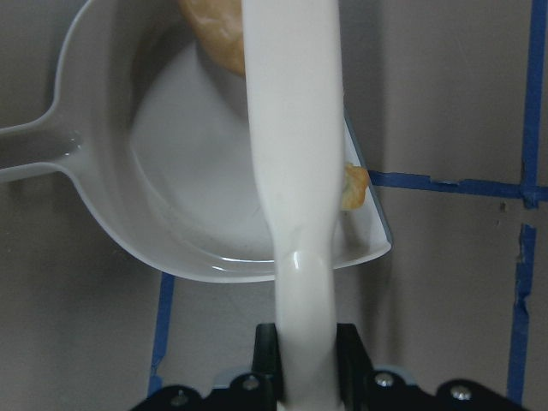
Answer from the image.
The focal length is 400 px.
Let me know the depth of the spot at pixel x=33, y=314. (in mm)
309 mm

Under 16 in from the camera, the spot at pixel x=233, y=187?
yes

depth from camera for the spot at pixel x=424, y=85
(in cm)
27.8 cm

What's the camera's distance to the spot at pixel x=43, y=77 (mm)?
325 mm

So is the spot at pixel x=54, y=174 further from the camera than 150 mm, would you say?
yes

